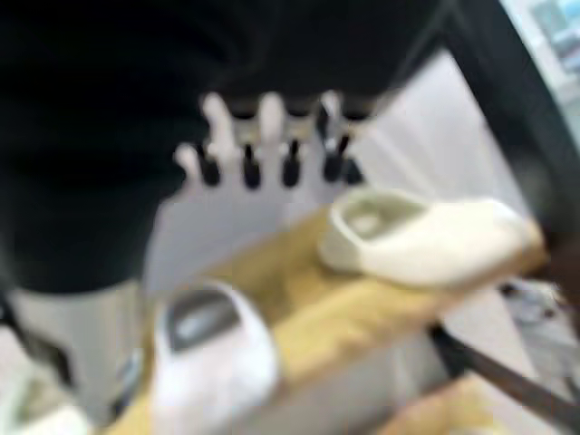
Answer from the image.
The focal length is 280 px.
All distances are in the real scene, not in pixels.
Input: Any idea how far point (42, 356) is from point (136, 217)?
Output: 0.048 m
Input: Need depth of point (42, 356) from the camera.
Output: 0.073 m
Input: Judging from the image, how far is point (285, 96) from point (390, 84)?
Output: 0.031 m
Input: From this vantage point, how far off is point (136, 217)?
Output: 0.061 m
Input: Compute the depth of point (102, 249) in camera coordinates.
Output: 0.061 m
